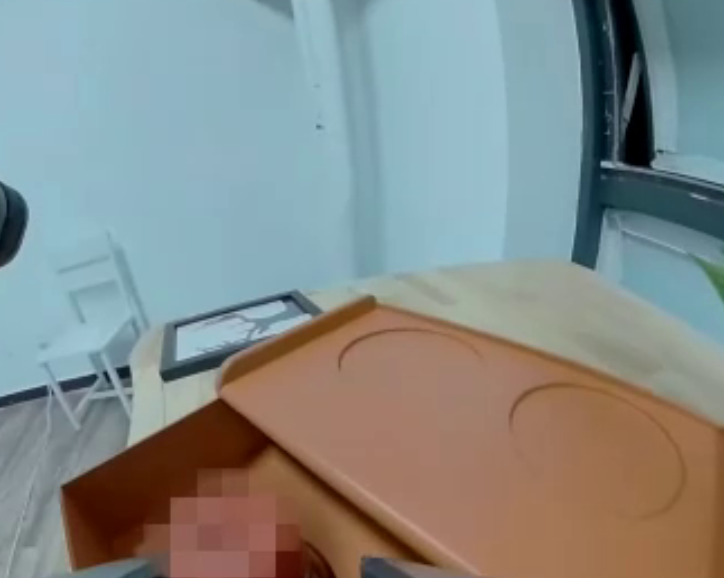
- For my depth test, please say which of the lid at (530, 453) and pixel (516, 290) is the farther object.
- pixel (516, 290)
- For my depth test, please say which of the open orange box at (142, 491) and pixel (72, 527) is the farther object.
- the open orange box at (142, 491)
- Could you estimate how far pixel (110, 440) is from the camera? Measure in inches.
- 43.8in
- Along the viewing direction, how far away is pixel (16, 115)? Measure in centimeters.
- 107.9cm
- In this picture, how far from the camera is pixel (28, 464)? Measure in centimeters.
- 89.8cm
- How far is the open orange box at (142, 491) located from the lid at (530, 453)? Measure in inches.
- 7.7in
